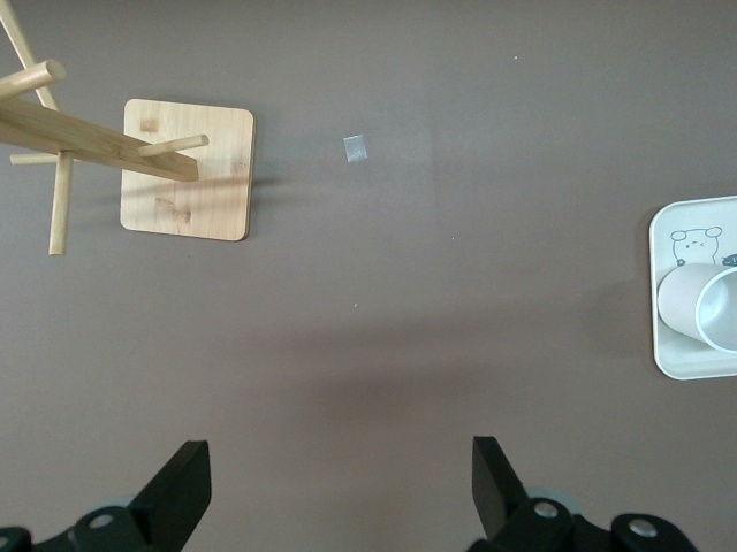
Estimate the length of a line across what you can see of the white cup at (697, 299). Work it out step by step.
Physical size ~ 9.1 cm
Edge pixels: (697, 263), (697, 338)
Size in the image = 338 - 263 = 75 px
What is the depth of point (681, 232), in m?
0.535
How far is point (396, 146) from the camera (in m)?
0.543
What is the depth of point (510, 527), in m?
0.100
